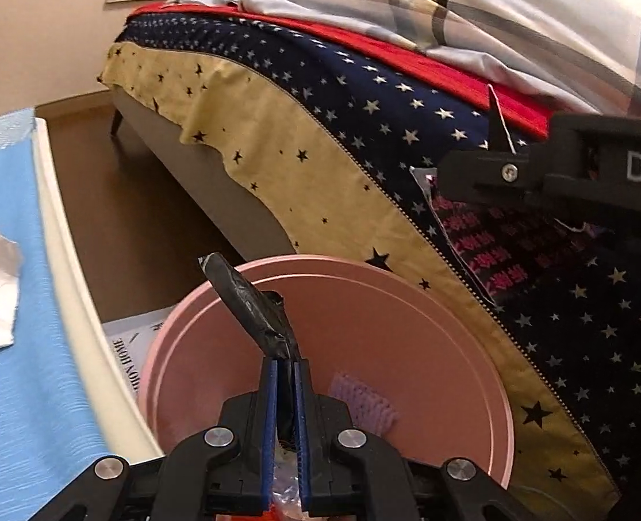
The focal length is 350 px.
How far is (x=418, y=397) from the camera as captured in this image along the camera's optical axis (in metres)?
0.30

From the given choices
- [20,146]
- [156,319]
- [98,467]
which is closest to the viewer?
[98,467]

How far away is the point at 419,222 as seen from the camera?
0.884 ft

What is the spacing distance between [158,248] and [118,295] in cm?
14.9

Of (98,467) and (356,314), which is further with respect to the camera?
(356,314)

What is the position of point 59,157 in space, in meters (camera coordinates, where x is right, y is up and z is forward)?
(-0.817, 0.345, 0.868)

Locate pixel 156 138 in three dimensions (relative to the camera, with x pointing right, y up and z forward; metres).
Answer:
(-0.338, 0.262, 0.655)

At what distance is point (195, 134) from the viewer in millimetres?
457

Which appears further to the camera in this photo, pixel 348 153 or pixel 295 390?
pixel 348 153

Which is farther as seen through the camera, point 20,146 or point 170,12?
point 170,12

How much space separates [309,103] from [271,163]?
90 millimetres

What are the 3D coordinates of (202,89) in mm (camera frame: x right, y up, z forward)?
(-151, 230, 414)

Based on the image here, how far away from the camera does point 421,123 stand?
0.761ft

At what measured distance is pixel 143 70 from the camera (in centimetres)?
60.9

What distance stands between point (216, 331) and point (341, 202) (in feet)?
0.53

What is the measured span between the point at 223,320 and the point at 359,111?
19.7 cm

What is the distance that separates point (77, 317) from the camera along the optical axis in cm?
15.0

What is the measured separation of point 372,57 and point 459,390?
295mm

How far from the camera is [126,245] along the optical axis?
676 mm

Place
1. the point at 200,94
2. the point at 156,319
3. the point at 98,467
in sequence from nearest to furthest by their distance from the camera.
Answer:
the point at 98,467 → the point at 200,94 → the point at 156,319

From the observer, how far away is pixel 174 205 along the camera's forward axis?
2.651 feet

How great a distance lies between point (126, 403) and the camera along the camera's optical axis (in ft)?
0.42

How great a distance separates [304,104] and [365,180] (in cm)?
10.1
